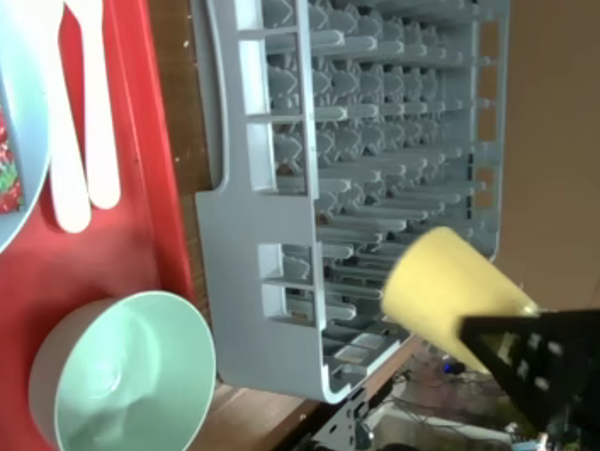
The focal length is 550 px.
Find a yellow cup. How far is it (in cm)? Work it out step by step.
Location: (446, 285)
Edges: (423, 338), (487, 261)
Size in the image = √((487 - 423)² + (338 - 261)²) = 100 px
Actual size ≈ 6.5 cm
Distance from the camera = focal length · actual size / size in the image = 550 · 6.5 / 100 = 35.8 cm
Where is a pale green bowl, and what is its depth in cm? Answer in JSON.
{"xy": [121, 376], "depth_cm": 36.8}
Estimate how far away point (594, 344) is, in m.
0.284
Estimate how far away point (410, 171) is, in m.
0.620
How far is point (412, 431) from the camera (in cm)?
249.6
